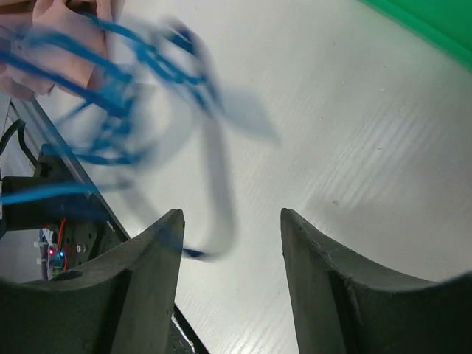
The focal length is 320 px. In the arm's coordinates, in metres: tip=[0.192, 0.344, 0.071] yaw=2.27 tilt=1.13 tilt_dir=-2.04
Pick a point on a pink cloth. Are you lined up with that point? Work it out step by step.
Pink cloth: at (12, 15)
Going straight down, the gripper lands at: (295, 212)
Offset right in the picture: about -0.353 m
Offset up in the picture: about 0.243 m
Picture right, in the arm's axes = (cos(yaw), sin(yaw)) = (cos(2.27), sin(2.27)) = (-0.644, 0.765)
Picture up, in the arm's axes = (-sin(yaw), cos(yaw)) = (-0.765, -0.644)
Move = offset right * picture right + offset up * picture up = -0.353 * (-0.644, 0.765) + 0.243 * (-0.765, -0.644) = (0.041, -0.427) m
Goal = tip + move = (0.192, 0.344) + (0.041, -0.427) = (0.233, -0.083) m
Distance to move = sqrt(0.041^2 + (-0.427)^2) = 0.429 m
Lined up (within 0.02 m)? 0.429 >= 0.02, so no
